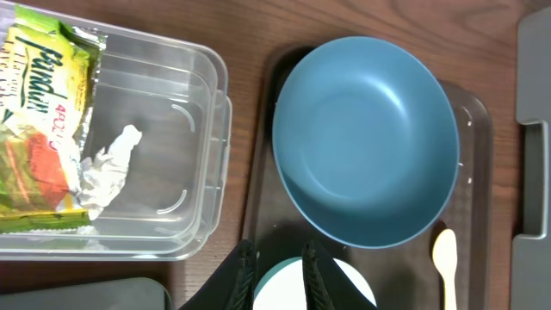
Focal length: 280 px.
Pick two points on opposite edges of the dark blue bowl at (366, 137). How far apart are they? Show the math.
Physical size ≈ 20.4 cm
Opposite edges: (365, 37), (365, 247)
Apparent size = 247 - 37 = 210 px
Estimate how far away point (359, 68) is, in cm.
30.5
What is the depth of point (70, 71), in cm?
16.9
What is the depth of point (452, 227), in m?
0.34
